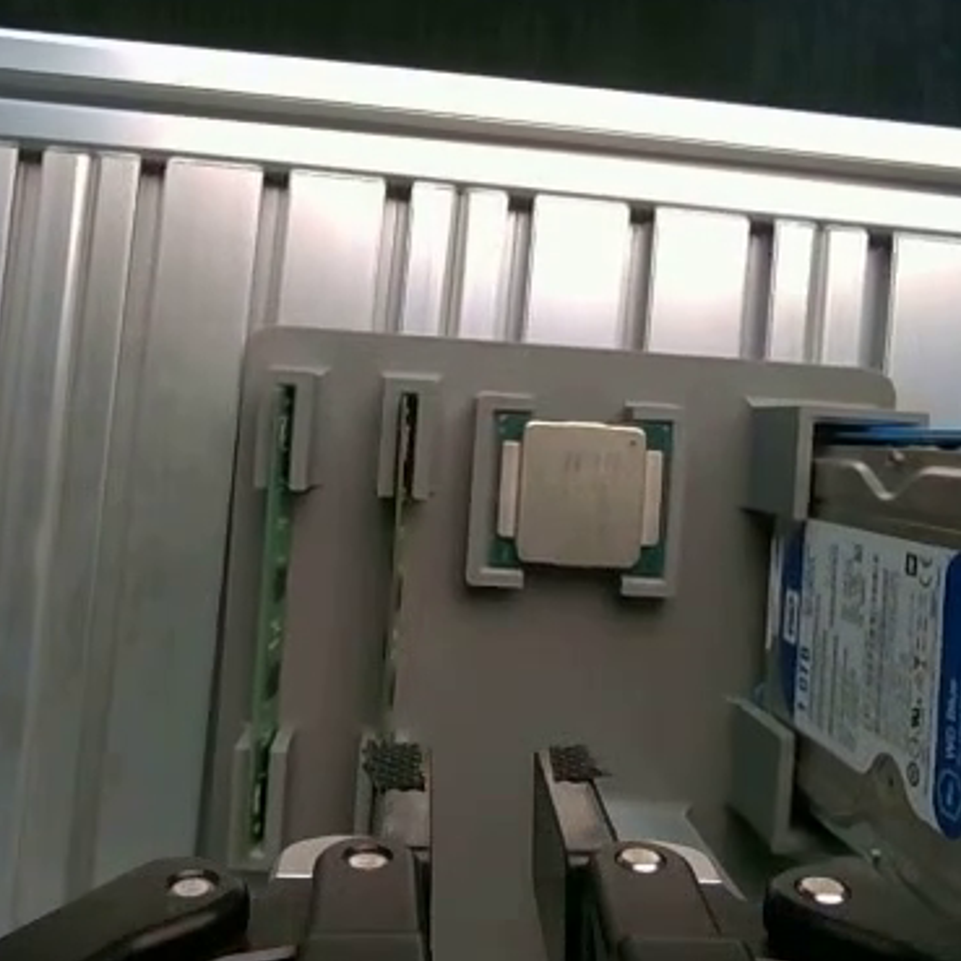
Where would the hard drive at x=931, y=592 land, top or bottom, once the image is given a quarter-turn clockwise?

bottom

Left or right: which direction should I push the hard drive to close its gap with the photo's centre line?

left

